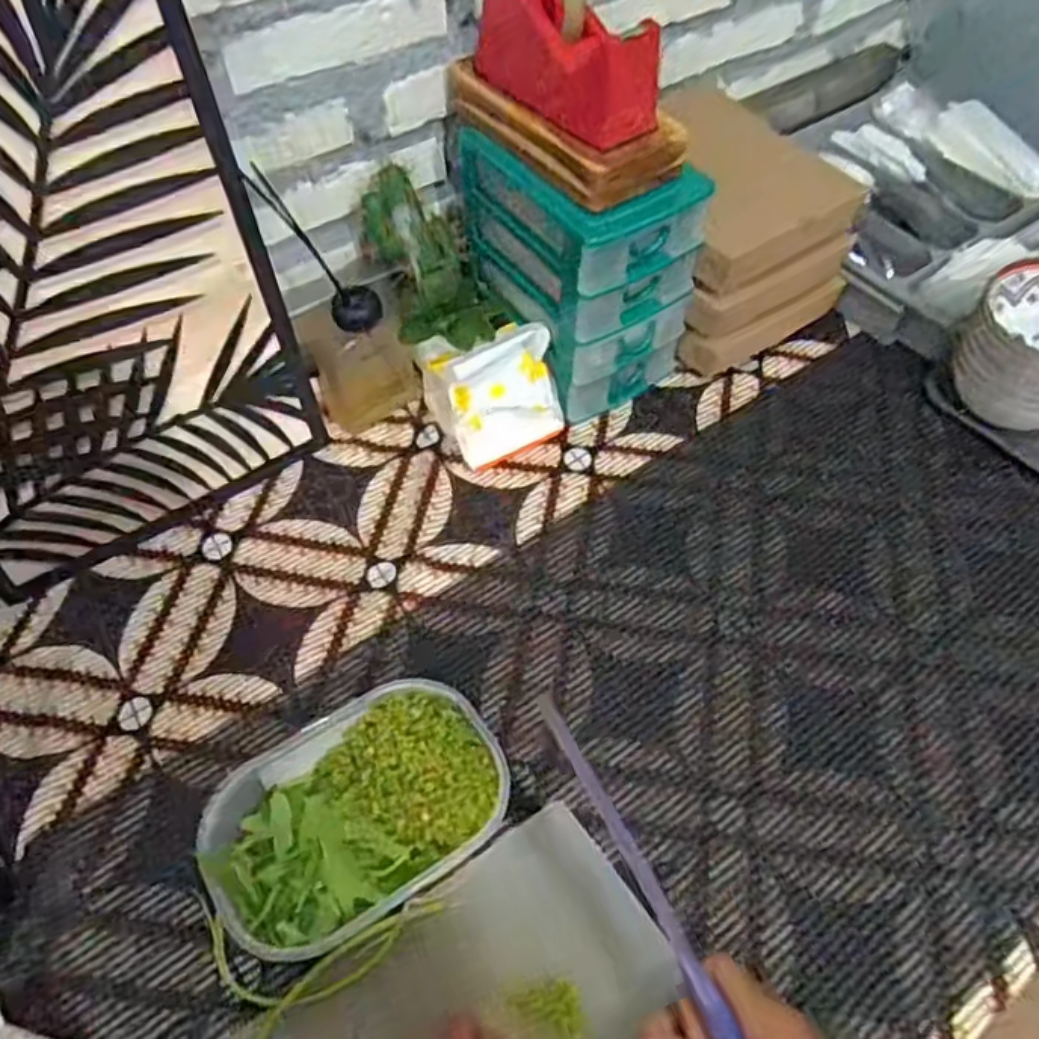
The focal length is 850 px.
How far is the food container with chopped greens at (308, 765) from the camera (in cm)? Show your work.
Edge pixels: (212, 907), (491, 731)
Actual size ≈ 21.9 cm
Size in the image = √((491 - 212)² + (907 - 731)²) = 330 px
Depth = focal length × actual size / size in the image = 850 × 21.9 / 330 = 56.4 cm
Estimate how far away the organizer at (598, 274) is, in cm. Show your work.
Edge pixels: (463, 126), (663, 380)
Actual size ≈ 30.3 cm
Size in the image = √((663 - 463)² + (380 - 126)²) = 323 px
Depth = focal length × actual size / size in the image = 850 × 30.3 / 323 = 79.7 cm
